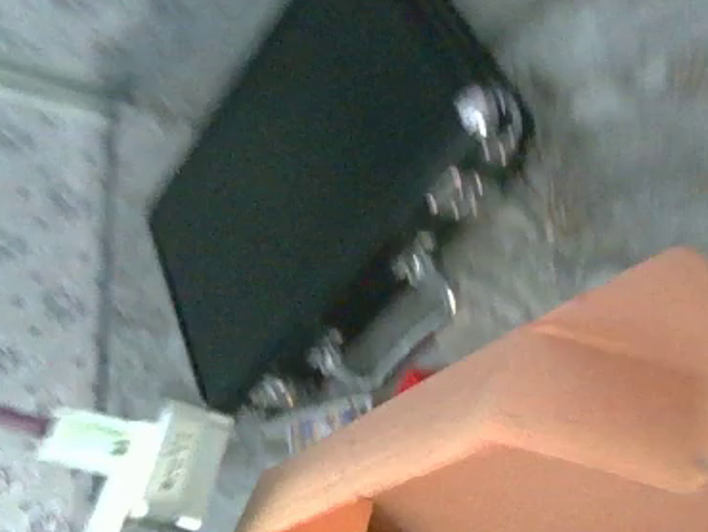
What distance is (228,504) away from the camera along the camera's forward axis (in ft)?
1.983

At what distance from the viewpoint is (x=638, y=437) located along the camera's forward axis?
0.152 m

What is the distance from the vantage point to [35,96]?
84.7cm

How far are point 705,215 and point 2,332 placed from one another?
2.248 feet

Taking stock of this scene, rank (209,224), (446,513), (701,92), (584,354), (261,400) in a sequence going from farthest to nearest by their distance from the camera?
(209,224) > (261,400) > (701,92) > (446,513) > (584,354)

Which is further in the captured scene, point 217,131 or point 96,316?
point 96,316

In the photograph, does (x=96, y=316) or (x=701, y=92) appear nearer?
(x=701, y=92)

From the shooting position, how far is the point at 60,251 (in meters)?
0.838

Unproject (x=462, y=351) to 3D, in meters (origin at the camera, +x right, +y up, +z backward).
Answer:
(0.065, -0.051, -0.444)

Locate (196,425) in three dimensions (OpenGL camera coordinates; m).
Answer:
(-0.052, -0.053, -0.253)

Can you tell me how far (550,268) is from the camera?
0.406 metres

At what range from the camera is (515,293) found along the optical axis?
0.421 meters

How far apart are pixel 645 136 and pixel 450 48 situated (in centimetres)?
11.4

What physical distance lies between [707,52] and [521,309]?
0.163 meters

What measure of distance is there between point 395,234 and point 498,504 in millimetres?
203

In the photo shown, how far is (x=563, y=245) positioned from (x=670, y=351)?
24.7cm

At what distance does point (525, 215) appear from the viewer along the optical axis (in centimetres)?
42.4

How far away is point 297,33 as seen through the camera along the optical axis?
501 millimetres

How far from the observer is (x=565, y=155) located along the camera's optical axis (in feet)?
1.342

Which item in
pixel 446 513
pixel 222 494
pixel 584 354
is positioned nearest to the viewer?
pixel 584 354

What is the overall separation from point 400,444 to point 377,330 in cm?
30.4

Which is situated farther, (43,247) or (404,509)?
(43,247)

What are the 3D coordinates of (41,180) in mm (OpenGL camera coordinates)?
(-334, 90, -839)
